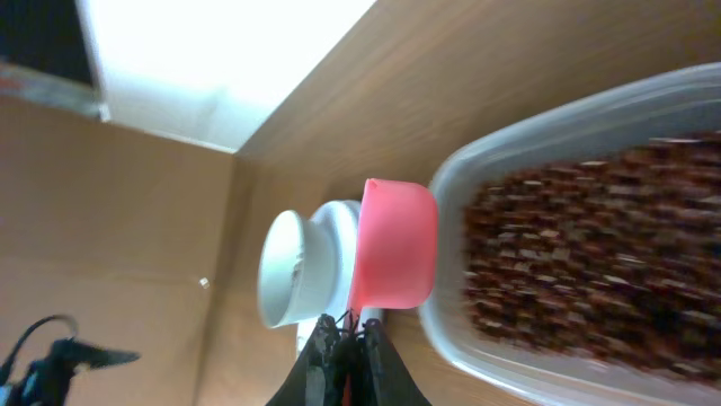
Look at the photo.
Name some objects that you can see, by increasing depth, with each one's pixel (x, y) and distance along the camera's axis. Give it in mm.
- clear plastic container: [676, 103]; 125 mm
- brown granules: [617, 259]; 155 mm
- white cup: [267, 256]; 428 mm

